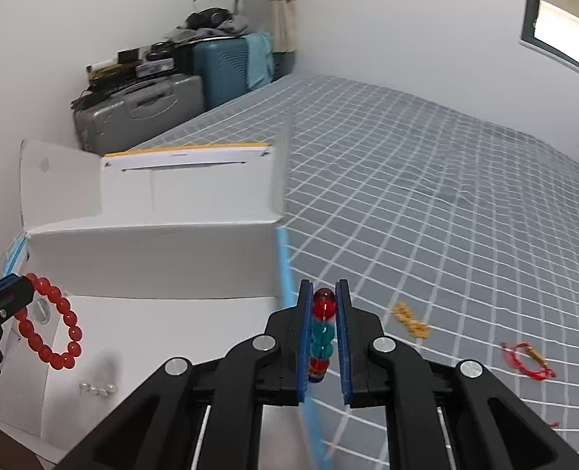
What distance separates the grey checked bedspread at 457,197 from the camera?
Options: 303 mm | 558 mm
Answer: 558 mm
What's the as-the-crow-flies distance from the grey checked bedspread at 457,197 to the spot at pixel 157,360?
Options: 327 mm | 647 mm
Answer: 647 mm
Along the viewing direction, how far away is the spot at pixel 157,360?
Options: 276 mm | 144 mm | 76 mm
Answer: 276 mm
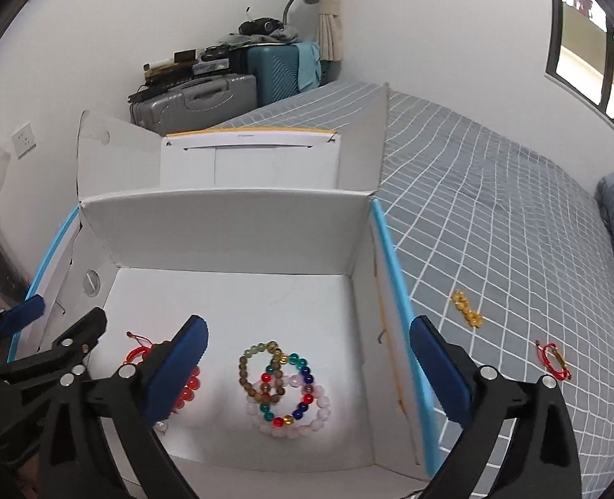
What distance separates the white box at 223,229 from the camera?
Options: 399 mm | 249 mm | 1025 mm | 640 mm
Answer: 249 mm
What's the as-the-crow-flies distance from the white box at 223,229 to the bed at 509,196?
Options: 725 mm | 454 mm
Answer: 725 mm
Along the viewing direction, how far away is the gold beads at 467,309?
Options: 413 mm | 277 mm
Answer: 277 mm
